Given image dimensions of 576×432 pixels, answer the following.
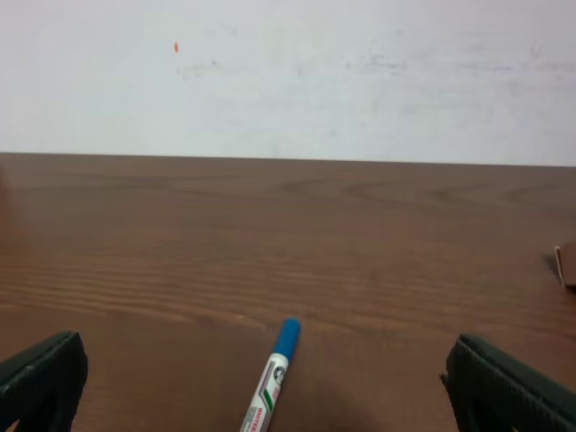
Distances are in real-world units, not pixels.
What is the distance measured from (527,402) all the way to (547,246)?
1.404 ft

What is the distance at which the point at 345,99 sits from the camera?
560 millimetres

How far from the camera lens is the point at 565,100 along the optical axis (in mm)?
540

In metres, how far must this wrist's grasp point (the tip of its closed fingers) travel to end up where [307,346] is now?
0.22

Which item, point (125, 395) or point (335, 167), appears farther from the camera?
point (335, 167)

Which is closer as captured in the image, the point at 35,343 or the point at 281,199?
the point at 35,343

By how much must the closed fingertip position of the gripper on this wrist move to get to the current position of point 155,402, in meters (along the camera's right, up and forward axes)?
(-0.084, -0.095, 0.167)

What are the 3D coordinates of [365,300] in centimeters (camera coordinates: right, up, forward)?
(6.8, -7.5, 35.3)

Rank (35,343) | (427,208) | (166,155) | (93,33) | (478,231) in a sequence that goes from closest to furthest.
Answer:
(35,343)
(478,231)
(427,208)
(93,33)
(166,155)

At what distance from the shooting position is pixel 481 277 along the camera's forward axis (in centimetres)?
38.2

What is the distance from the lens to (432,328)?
0.33m

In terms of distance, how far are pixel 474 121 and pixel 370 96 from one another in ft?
0.50

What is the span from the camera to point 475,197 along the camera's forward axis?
0.52 meters

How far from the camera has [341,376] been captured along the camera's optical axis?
0.933ft

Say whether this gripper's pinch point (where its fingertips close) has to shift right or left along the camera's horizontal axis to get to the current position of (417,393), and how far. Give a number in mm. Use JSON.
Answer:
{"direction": "right", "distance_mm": 96}

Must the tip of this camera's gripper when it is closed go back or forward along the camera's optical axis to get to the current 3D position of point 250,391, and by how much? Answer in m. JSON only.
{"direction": "forward", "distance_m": 0.177}

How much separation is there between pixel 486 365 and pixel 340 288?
0.29m

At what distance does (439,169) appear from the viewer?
592mm

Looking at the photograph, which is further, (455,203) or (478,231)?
(455,203)

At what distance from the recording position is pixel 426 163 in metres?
0.61

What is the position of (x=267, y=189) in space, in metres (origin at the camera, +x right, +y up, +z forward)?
(-0.030, 0.037, 0.537)

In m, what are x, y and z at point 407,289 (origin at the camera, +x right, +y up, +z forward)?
(0.109, -0.068, 0.367)

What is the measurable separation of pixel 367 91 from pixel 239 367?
16.40 inches

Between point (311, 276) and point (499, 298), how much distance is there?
168 millimetres

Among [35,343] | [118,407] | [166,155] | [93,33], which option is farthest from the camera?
[166,155]

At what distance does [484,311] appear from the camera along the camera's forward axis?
0.34 metres

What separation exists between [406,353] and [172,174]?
0.42 metres
